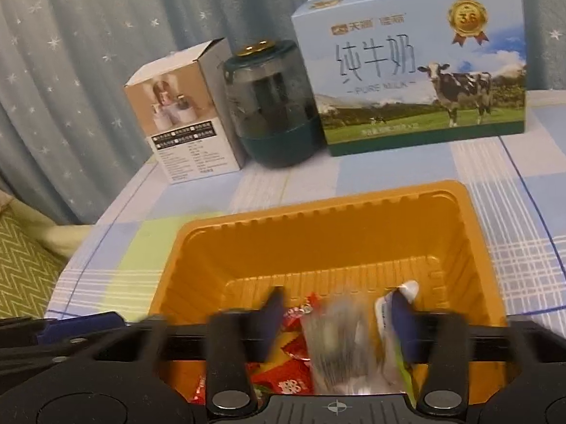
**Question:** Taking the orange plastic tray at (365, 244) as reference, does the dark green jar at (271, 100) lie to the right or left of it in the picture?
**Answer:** left

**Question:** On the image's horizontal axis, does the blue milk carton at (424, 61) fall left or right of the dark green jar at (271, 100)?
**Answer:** right

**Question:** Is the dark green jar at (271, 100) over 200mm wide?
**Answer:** no

